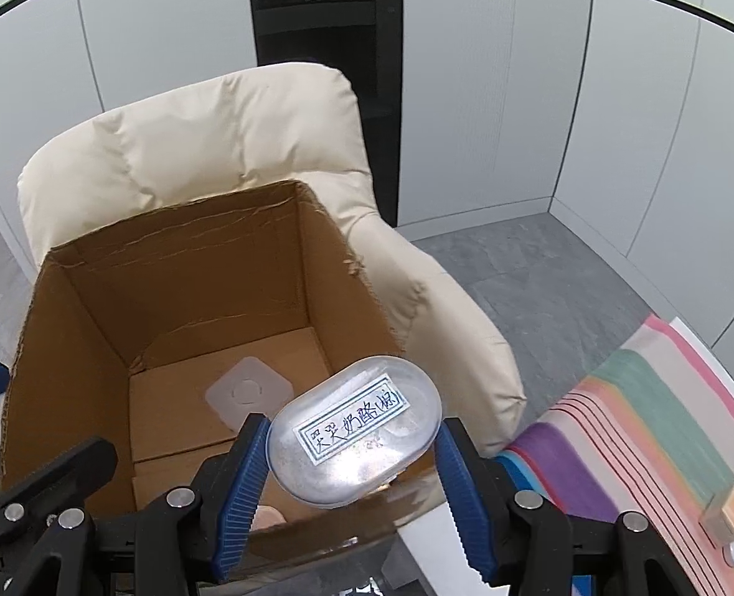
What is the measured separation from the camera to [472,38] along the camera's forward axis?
2.893ft

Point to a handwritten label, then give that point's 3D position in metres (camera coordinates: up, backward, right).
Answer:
(354, 438), at (-0.041, -0.107, -0.003)

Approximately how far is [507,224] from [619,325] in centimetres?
59.7

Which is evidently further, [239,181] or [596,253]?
[596,253]

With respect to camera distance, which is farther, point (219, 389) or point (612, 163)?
point (612, 163)

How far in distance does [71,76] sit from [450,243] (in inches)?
49.84

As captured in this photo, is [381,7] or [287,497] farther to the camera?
[381,7]

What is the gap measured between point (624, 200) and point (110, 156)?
1469 millimetres

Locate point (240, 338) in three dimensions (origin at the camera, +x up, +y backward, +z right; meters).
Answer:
(-0.051, -0.475, -0.163)

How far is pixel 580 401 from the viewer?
38.2cm

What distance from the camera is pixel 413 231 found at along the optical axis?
4.316 feet

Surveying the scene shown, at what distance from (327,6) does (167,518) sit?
38.55 inches

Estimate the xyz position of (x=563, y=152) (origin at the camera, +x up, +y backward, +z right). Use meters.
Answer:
(0.595, -1.318, 0.787)

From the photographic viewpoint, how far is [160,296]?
1.288 ft

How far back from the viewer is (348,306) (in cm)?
30.8

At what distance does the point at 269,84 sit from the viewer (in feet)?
1.549

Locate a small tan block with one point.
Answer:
(728,513)

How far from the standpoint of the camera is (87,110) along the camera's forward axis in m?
0.625

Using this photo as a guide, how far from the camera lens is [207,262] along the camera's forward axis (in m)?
0.388

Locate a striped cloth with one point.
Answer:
(677, 430)
